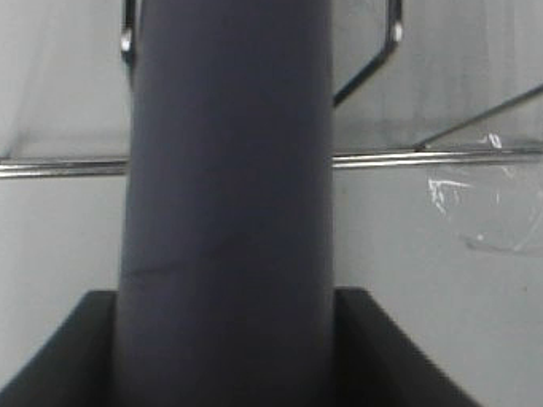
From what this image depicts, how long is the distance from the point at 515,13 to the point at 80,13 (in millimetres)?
122

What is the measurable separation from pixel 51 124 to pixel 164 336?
117mm

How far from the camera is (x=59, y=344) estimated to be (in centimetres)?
9.8

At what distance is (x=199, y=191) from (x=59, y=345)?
0.090 feet

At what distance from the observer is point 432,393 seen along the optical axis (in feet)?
0.296

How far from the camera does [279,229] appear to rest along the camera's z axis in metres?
0.110

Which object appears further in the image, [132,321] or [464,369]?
[464,369]

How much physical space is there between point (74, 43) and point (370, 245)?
0.097m

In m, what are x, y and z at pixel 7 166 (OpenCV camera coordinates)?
(-0.069, -0.010, 0.205)

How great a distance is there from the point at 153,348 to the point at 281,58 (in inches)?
1.75

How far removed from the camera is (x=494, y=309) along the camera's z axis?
225 millimetres

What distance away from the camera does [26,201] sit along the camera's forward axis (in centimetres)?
20.6

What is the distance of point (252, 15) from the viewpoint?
0.374ft

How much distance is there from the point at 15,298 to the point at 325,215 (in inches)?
4.62

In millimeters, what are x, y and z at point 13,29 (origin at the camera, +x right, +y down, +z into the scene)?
(-69, -46, 207)

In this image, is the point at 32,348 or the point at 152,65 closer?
the point at 152,65

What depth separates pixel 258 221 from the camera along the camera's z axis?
109 mm

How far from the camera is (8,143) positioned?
0.206 m

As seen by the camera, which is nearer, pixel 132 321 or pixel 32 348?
pixel 132 321

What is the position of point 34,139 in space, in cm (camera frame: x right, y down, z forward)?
(-6.3, -1.7, 20.7)

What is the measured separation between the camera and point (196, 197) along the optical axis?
10.9 cm
